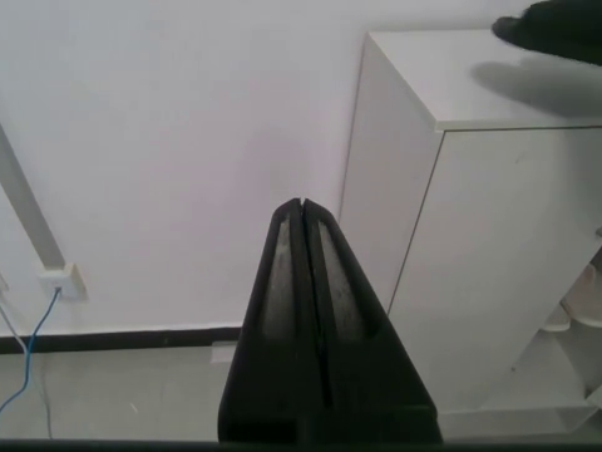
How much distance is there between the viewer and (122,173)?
629mm

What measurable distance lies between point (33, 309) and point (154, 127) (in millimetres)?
507

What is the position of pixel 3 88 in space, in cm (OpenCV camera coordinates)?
(-40.5, -18.7, 52.1)

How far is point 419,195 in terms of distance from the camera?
40.5 cm

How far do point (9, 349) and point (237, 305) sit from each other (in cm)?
52.7

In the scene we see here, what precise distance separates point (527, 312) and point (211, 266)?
20.75 inches

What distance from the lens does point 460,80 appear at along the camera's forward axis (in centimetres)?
41.1

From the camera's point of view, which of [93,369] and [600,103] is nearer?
[600,103]

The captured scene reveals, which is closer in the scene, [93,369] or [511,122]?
[511,122]

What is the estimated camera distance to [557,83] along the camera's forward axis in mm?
422

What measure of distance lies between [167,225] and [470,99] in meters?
0.52

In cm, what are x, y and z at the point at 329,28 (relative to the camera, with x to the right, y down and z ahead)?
(3.6, -26.4, 55.2)

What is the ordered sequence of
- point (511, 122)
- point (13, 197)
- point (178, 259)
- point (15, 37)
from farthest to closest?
point (178, 259), point (13, 197), point (15, 37), point (511, 122)

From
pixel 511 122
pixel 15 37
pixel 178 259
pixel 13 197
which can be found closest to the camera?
pixel 511 122

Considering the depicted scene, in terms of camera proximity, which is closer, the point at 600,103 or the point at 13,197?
the point at 600,103

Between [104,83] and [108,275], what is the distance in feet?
1.25

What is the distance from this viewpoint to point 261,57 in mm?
556

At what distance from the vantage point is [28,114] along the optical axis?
548 mm

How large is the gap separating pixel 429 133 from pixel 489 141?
0.174 ft

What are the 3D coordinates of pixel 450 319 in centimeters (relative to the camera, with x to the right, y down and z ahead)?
(19.6, 12.4, 55.6)

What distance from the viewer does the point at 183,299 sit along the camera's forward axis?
83.9cm

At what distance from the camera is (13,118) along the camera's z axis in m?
0.55

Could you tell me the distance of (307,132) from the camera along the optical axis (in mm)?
632
